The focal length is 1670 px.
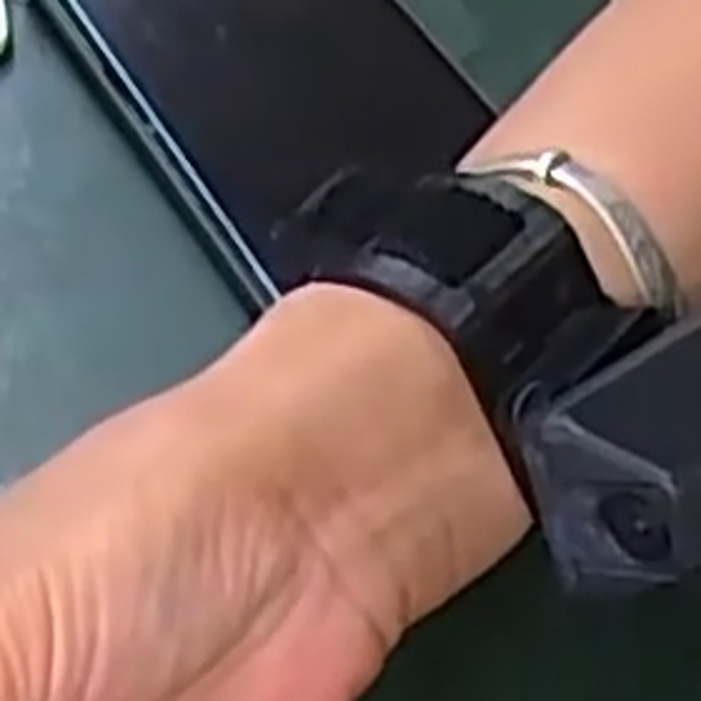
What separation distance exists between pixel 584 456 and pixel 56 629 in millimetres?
84

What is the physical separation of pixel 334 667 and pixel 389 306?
6.0 cm

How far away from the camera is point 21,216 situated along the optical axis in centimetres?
39.1

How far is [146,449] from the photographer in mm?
257

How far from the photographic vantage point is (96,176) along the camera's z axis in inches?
15.49

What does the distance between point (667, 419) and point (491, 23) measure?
180mm

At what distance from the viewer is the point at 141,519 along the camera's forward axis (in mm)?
246

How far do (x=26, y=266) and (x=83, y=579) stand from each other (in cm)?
15.5

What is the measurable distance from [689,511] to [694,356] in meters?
0.041

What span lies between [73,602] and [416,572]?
64 mm

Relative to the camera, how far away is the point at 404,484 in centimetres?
27.5

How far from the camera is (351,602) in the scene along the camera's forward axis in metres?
0.267

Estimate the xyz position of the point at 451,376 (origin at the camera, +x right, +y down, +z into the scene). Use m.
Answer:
(0.017, 0.004, 0.281)

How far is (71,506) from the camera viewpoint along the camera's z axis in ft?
0.820

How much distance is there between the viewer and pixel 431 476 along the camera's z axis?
0.280m

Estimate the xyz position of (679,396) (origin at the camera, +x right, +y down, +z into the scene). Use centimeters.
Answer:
(5.3, 0.8, 27.5)

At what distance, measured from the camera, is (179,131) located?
38.8 cm

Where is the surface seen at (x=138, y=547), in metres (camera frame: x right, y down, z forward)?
(-0.031, 0.029, 0.244)
